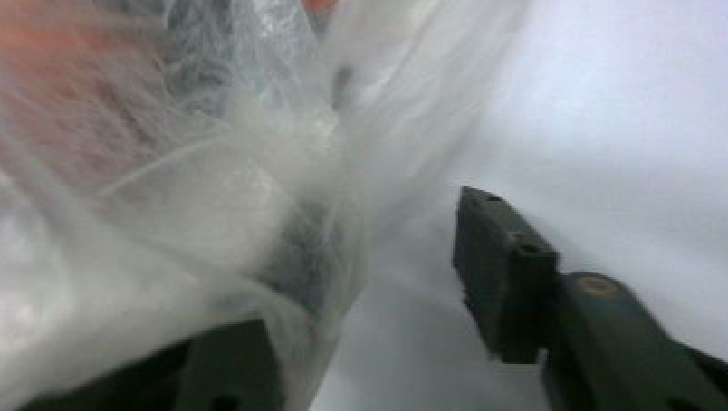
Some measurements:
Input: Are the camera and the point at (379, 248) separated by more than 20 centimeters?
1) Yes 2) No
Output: 2
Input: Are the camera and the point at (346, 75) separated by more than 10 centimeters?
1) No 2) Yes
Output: 2
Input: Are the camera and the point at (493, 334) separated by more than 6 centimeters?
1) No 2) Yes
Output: 2
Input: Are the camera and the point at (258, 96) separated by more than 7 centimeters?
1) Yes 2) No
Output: 1
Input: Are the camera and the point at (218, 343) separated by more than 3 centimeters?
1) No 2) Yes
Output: 2
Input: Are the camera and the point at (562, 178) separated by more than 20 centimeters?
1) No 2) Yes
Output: 1
